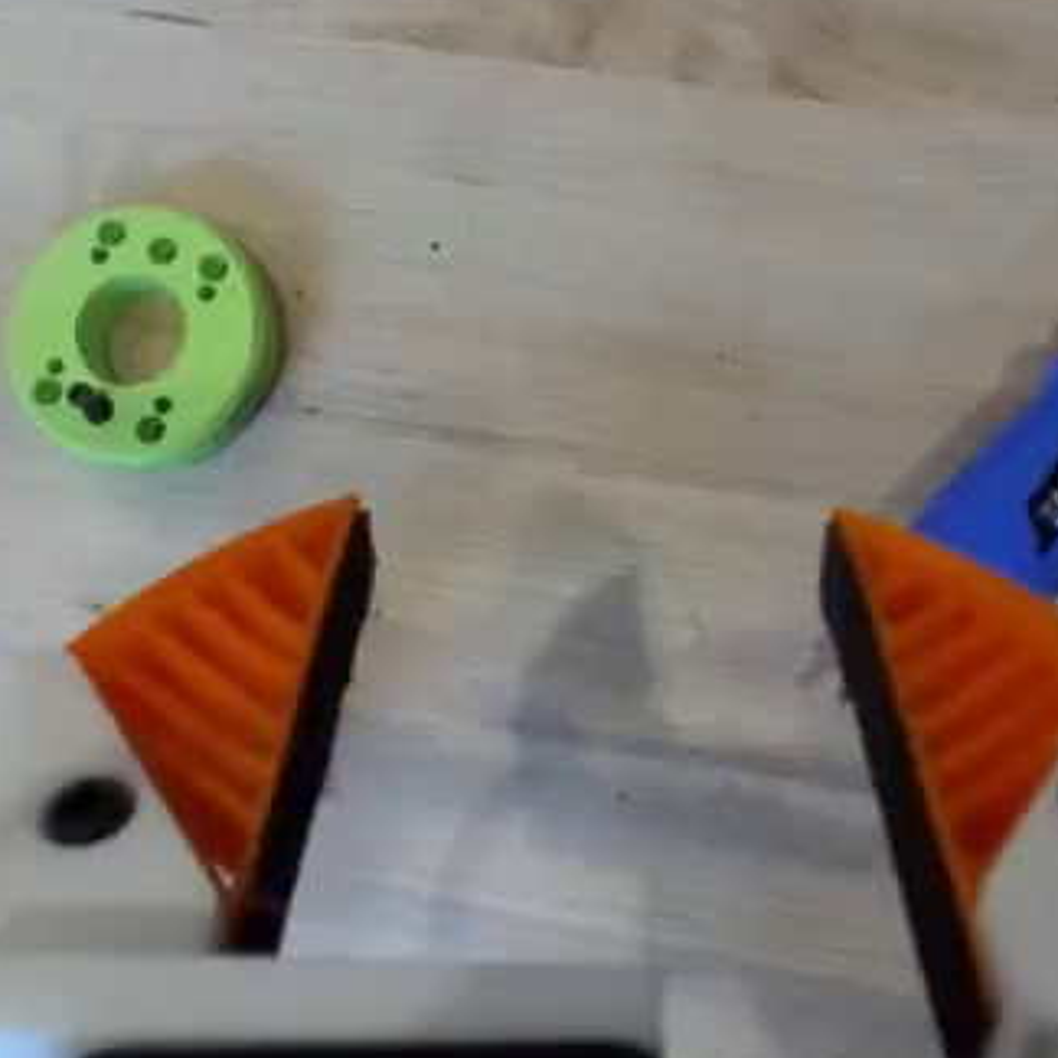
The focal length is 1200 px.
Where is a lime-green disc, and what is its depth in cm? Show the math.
Location: (125, 256)
Edges: (48, 434), (238, 244)
Size in the image = √((238 - 48)² + (434 - 244)²) = 269 px
True size ≈ 8.9 cm
Distance from the camera = focal length · true size / size in the image = 1200 · 8.9 / 269 = 39.7 cm
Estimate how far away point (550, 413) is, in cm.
40.0
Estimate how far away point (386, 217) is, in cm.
41.3
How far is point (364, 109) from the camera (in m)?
0.42
